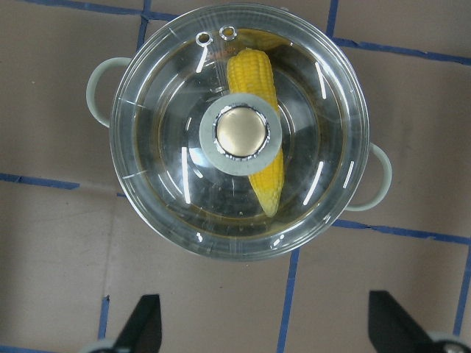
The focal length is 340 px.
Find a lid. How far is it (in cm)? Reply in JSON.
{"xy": [239, 151], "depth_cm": 25.4}
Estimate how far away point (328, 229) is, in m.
0.452
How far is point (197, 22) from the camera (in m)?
0.309
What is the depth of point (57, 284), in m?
0.457
